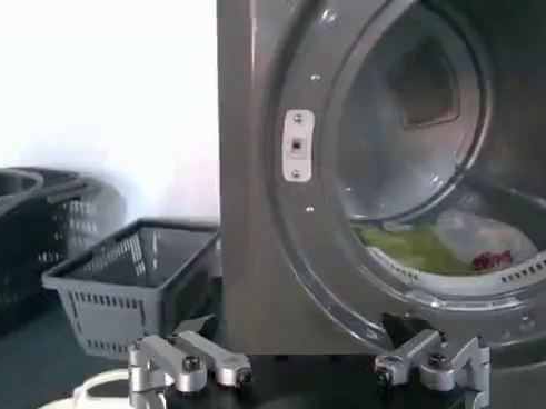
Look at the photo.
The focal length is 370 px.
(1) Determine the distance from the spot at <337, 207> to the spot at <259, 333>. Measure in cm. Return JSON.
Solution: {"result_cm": 2.7}
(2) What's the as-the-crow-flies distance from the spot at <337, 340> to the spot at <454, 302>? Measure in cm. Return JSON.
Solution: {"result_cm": 2.3}
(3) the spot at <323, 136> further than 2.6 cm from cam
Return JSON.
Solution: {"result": true}
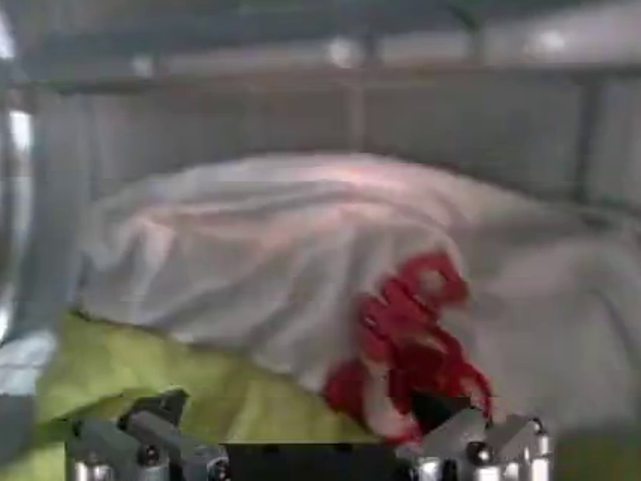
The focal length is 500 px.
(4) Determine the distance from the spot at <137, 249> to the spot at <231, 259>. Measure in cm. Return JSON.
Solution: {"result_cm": 8.4}
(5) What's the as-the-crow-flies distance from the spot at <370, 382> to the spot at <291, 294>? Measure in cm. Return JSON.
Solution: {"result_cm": 7.7}
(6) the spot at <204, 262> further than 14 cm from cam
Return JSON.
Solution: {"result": true}
